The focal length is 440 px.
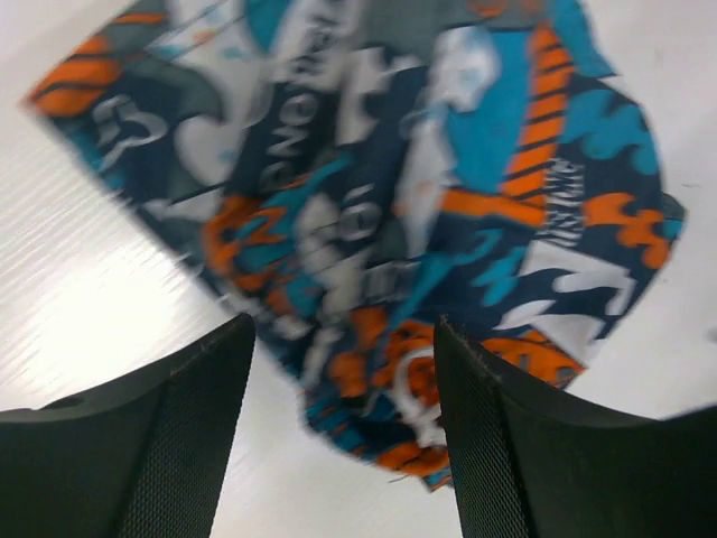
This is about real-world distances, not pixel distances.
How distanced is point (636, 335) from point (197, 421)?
0.330 metres

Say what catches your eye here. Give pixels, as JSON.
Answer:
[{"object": "shorts", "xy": [448, 202]}]

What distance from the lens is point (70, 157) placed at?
202 millimetres

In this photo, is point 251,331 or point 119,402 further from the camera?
point 251,331

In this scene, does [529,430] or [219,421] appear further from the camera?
[219,421]

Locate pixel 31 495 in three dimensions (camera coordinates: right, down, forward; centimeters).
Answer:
(-4.1, 2.8, 5.2)

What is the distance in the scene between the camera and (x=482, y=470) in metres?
0.089

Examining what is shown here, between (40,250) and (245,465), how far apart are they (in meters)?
0.161

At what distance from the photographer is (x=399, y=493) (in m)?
0.289

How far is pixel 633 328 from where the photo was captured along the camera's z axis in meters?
0.320

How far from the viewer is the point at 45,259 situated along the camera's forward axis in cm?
20.7

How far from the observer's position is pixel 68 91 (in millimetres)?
189

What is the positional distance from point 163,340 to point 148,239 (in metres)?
0.054

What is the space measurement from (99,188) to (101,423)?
0.183 m

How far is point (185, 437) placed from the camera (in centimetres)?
9.0

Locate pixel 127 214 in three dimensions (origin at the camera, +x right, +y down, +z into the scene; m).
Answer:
(-0.118, -0.028, 0.212)

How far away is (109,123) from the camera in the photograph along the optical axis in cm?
19.6

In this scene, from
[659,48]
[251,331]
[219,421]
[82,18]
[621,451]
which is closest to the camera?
[621,451]
